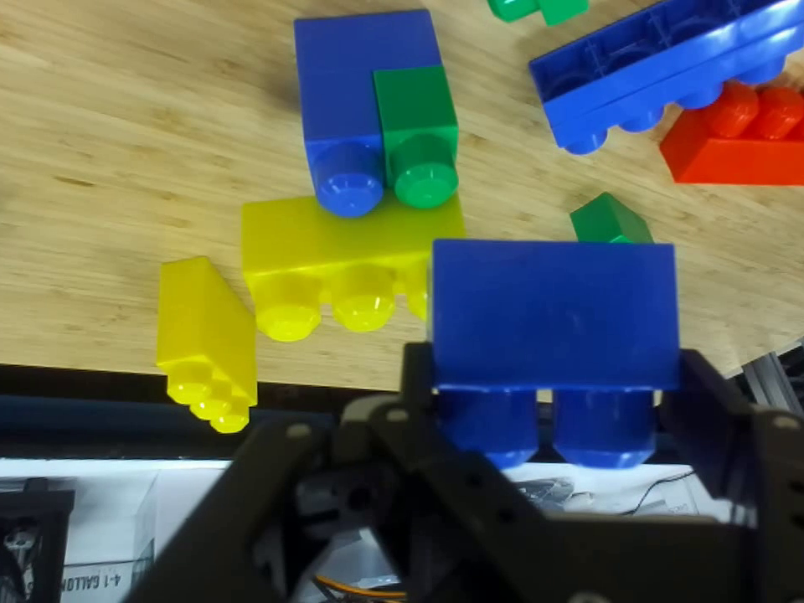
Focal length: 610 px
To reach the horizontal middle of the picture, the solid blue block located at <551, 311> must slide left.
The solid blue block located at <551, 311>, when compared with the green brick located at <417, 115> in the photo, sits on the right.
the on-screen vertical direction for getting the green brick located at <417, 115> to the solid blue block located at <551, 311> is down
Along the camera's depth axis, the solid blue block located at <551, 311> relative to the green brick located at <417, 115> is closer.
